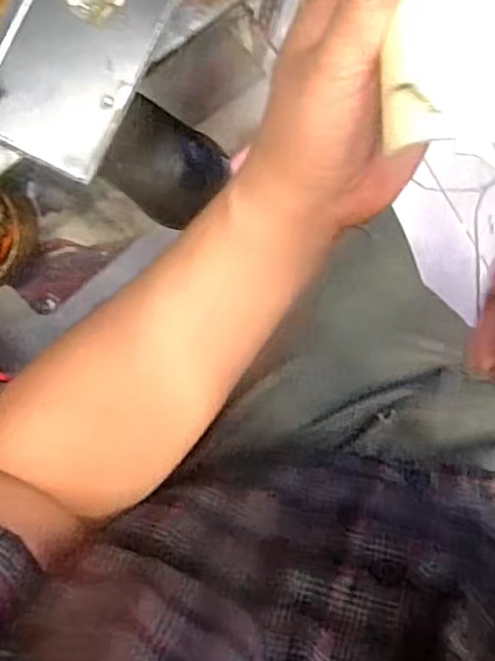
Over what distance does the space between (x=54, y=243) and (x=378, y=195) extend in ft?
0.777

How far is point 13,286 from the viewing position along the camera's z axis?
0.434 metres

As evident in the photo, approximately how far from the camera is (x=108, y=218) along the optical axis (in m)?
0.428

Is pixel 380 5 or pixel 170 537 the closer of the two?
pixel 380 5

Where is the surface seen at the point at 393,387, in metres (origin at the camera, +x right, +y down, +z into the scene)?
(0.129, 0.048, 0.581)

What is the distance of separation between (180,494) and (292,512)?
0.069 m

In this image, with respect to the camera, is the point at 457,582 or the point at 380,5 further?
the point at 457,582

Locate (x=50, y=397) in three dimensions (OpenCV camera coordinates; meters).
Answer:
(-0.102, 0.033, 0.353)

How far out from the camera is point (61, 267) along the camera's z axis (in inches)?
17.09

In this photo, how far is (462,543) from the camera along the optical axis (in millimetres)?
403

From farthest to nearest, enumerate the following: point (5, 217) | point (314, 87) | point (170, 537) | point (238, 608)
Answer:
point (5, 217) > point (170, 537) > point (238, 608) > point (314, 87)

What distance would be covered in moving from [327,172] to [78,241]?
8.90 inches

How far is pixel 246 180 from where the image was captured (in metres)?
0.286

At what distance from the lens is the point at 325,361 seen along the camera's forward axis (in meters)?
0.582

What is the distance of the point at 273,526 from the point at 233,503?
0.028m

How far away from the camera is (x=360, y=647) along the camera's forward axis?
340 mm

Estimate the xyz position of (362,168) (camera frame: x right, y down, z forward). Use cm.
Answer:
(5.0, -7.0, 27.1)

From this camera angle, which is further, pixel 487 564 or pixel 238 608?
pixel 487 564

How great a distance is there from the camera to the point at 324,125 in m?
0.243

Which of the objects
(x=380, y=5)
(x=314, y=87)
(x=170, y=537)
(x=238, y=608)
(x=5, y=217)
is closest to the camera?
(x=380, y=5)

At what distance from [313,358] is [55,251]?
0.816ft

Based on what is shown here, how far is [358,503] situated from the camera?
1.398 feet

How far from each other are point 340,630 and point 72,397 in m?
0.177
